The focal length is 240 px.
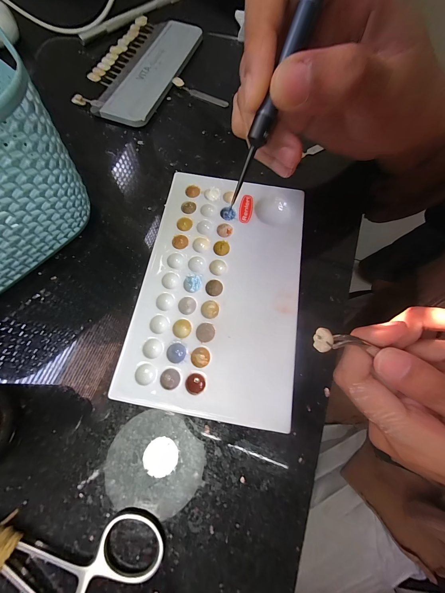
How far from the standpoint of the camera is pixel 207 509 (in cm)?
11.7

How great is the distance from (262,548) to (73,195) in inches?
8.18

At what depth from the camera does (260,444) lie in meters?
0.13

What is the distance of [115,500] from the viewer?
0.383 feet

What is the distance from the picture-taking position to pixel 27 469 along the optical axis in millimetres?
121

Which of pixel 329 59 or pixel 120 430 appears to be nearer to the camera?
pixel 329 59

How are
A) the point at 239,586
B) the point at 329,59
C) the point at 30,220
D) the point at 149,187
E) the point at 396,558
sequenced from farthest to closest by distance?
1. the point at 396,558
2. the point at 149,187
3. the point at 30,220
4. the point at 239,586
5. the point at 329,59

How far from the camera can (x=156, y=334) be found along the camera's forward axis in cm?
13.6

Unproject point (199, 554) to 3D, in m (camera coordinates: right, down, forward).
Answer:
(-0.010, 0.118, 0.111)

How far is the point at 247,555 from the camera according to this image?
0.11 meters

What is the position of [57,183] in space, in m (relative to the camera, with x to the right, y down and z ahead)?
(-0.087, -0.059, 0.128)

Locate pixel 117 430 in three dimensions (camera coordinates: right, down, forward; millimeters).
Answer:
(-55, 70, 127)

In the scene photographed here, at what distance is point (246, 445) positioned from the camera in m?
0.13

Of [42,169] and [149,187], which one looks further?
[149,187]

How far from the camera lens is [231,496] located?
0.12m

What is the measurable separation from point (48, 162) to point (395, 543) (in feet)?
1.41

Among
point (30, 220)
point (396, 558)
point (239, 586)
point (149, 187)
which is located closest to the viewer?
point (239, 586)

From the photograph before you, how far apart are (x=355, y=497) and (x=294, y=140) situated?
13.46 inches

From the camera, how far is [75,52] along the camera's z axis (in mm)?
246

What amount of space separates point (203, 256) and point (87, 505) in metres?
0.14

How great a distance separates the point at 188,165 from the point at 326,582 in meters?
0.42

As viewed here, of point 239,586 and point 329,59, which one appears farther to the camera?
point 239,586

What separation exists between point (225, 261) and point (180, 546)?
0.476ft
